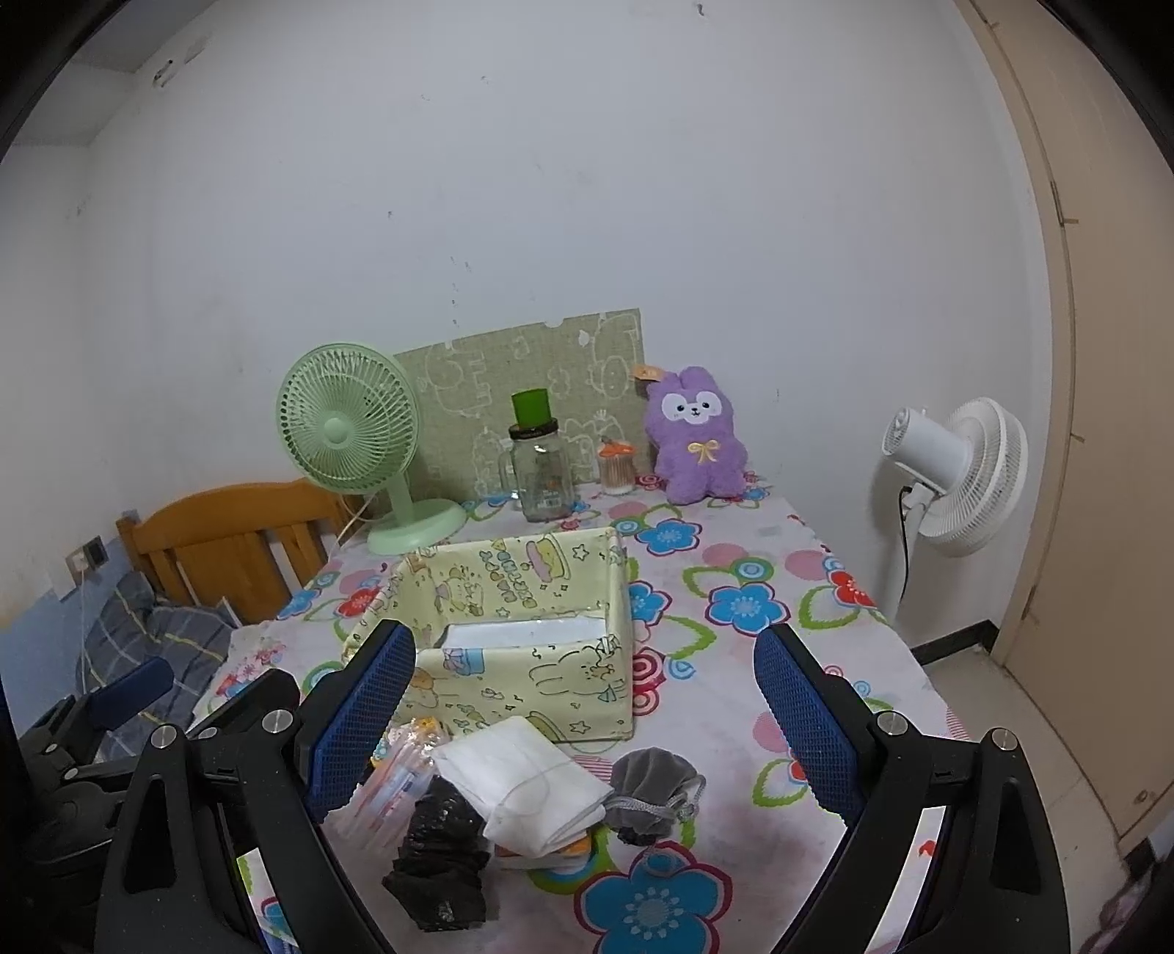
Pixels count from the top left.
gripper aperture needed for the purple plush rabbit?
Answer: About 0.120 meters.
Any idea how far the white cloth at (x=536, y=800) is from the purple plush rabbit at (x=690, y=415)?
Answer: About 0.562 meters.
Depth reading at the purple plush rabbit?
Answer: About 0.646 meters.
